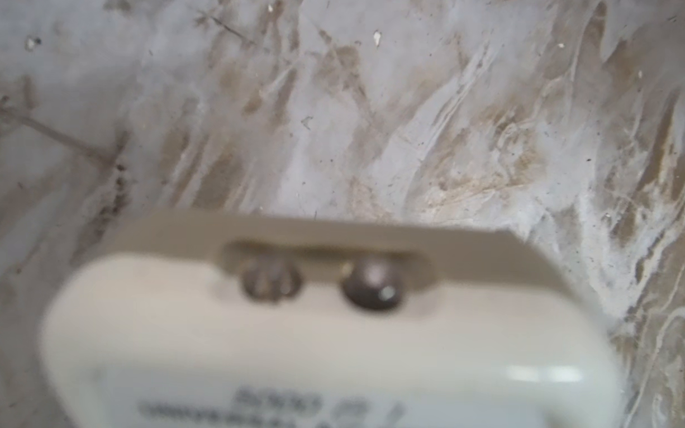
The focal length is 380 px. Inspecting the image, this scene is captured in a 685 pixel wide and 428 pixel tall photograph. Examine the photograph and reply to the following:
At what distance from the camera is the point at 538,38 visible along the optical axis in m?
0.158

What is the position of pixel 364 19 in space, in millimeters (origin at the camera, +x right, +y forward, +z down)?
(6, 135, -60)

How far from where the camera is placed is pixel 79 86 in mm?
104

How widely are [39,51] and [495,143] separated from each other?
0.149 meters

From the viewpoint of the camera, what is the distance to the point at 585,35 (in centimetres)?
16.6

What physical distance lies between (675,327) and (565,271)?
0.063 meters

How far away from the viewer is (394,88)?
13.7cm

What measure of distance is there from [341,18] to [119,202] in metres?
0.090

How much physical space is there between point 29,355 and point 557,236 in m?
0.184

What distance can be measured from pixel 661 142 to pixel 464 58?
9.7 cm

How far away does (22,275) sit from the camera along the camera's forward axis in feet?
0.313

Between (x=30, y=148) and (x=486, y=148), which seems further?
(x=486, y=148)

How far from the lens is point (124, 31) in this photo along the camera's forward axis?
0.358 feet

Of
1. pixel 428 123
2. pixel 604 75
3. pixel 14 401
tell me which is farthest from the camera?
pixel 604 75

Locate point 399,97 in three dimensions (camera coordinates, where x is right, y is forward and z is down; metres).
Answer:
(0.019, 0.137, -0.036)

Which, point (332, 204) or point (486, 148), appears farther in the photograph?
point (486, 148)

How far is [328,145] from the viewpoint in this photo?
128 millimetres

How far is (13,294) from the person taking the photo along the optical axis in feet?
0.309

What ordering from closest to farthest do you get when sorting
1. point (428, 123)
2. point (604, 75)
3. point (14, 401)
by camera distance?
point (14, 401)
point (428, 123)
point (604, 75)

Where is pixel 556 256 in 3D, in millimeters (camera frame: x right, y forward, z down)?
(82, 156, 17)

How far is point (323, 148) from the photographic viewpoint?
0.127m

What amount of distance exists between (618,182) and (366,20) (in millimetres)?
119

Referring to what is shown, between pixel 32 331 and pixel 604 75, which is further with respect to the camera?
pixel 604 75
